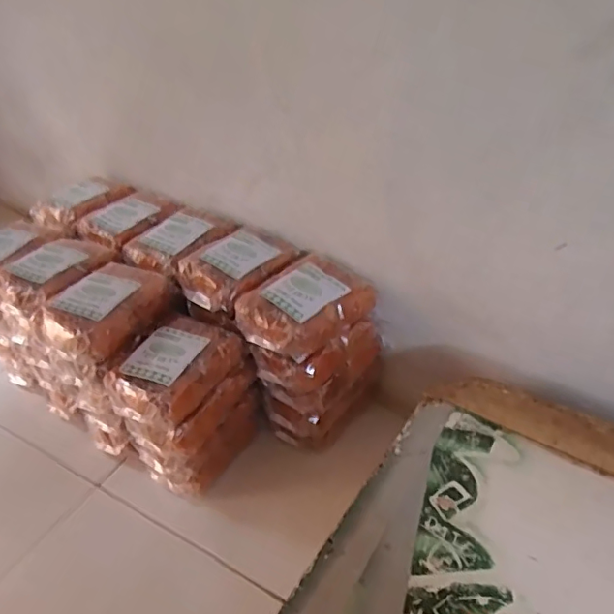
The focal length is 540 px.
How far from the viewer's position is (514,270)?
65.2cm

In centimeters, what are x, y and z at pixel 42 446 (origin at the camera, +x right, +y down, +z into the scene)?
(-53.3, 28.1, 109.2)

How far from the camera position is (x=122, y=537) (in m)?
0.817

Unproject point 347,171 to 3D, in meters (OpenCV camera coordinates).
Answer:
(0.055, -0.186, 0.747)

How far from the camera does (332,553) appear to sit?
1.978ft

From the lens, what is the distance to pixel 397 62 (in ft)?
1.979

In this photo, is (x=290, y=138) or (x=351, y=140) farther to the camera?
(x=290, y=138)

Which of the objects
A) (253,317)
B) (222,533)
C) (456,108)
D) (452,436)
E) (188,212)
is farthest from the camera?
(188,212)

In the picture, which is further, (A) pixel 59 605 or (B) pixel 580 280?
(A) pixel 59 605

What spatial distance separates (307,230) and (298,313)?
17.8 cm

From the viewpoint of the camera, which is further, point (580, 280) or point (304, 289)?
point (304, 289)

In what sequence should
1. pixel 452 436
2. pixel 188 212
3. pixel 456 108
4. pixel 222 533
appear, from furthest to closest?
pixel 188 212 > pixel 222 533 > pixel 452 436 > pixel 456 108

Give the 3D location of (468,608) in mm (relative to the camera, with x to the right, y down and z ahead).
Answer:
(162, 303, 546)

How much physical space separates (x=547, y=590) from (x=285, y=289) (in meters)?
0.476

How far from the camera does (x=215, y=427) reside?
814 mm

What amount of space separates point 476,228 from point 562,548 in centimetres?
36.6

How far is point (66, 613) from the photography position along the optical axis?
2.456 ft

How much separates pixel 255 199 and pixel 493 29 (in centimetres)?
49.0

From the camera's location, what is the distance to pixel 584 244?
57.8 cm

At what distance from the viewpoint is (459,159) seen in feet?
2.061

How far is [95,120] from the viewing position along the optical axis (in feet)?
3.828

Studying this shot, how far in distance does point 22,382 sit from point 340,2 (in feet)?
2.911

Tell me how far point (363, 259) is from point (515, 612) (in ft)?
1.584
